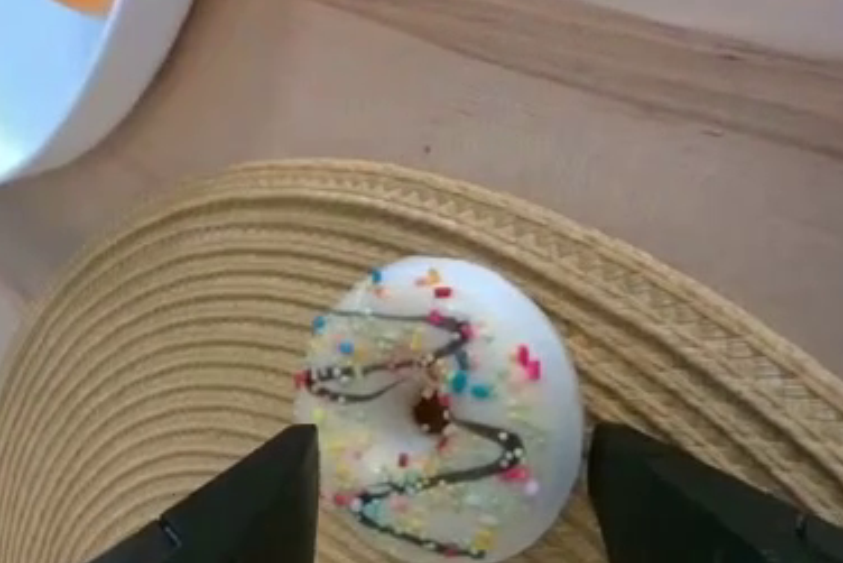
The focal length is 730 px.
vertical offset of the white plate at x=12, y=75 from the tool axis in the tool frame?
Up by 0.053 meters
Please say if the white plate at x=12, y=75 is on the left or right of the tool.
Left
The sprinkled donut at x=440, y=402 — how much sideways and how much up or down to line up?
Left by 0.005 meters / up by 0.011 meters
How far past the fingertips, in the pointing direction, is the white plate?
Around 0.138 meters
